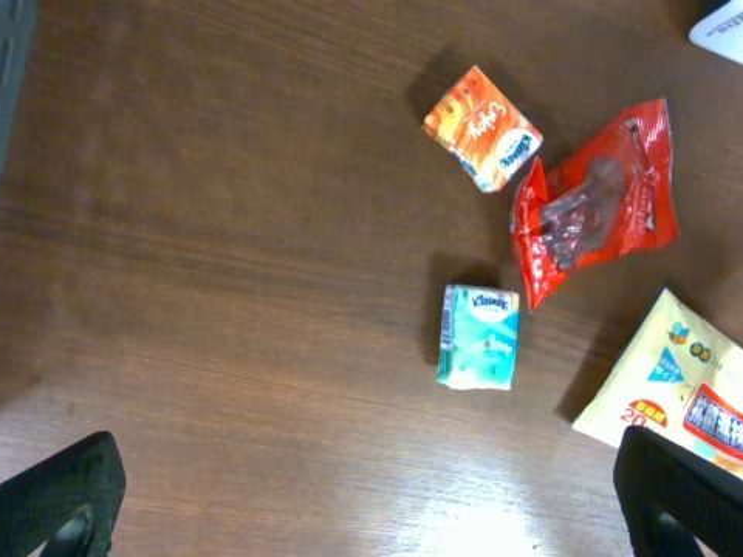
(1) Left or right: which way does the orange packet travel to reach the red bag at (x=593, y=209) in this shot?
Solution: right
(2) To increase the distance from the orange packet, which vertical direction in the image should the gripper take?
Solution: down
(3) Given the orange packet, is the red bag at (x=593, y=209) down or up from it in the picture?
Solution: down
